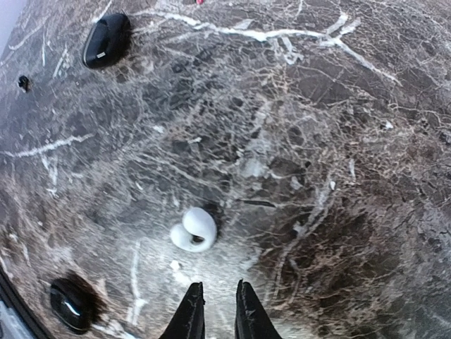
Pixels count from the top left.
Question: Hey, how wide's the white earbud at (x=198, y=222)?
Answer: I'd put it at 0.8 inches.

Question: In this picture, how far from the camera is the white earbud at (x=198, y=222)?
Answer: Close to 4.9 inches.

